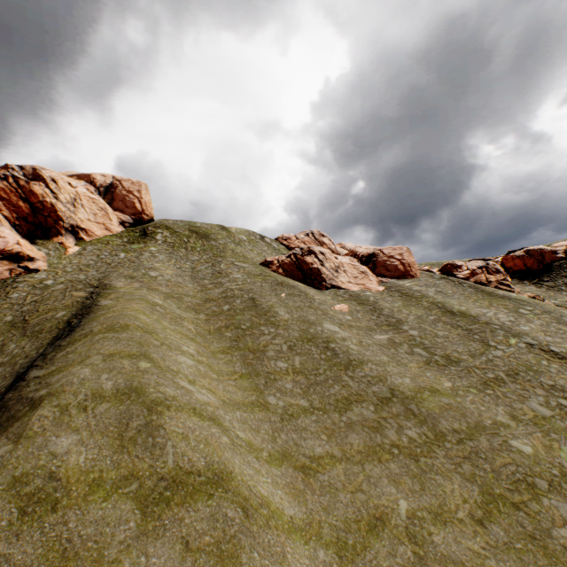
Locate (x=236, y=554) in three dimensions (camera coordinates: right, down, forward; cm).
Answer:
(-140, 812, 851)

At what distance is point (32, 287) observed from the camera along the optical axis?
29.0 metres

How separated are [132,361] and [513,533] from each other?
62.0 ft

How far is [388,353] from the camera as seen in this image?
80.6ft

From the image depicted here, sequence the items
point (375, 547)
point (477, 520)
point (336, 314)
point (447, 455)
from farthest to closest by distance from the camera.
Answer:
point (336, 314)
point (447, 455)
point (477, 520)
point (375, 547)

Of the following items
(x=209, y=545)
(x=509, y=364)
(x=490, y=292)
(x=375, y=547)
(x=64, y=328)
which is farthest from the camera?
(x=490, y=292)

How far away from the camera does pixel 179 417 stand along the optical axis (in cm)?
1195

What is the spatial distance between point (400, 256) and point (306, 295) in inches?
807

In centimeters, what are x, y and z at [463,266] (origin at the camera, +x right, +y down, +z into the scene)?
(3084, -296, 4850)

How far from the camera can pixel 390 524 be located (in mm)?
11719

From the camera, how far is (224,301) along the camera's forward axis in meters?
30.4

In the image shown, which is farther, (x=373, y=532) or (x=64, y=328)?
(x=64, y=328)

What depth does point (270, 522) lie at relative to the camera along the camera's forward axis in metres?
10.0

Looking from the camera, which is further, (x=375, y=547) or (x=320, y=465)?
(x=320, y=465)

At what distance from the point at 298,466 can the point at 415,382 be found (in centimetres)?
1153

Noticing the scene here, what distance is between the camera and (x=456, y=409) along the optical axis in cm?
1842

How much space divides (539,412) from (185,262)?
39657 millimetres

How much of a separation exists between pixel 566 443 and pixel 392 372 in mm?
9899

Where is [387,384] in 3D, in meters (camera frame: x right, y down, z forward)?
(7.32, 7.13, 19.92)

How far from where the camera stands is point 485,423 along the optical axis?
17.5m

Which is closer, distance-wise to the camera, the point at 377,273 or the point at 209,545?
the point at 209,545

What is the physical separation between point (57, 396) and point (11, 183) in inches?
1551

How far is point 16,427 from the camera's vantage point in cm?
1048
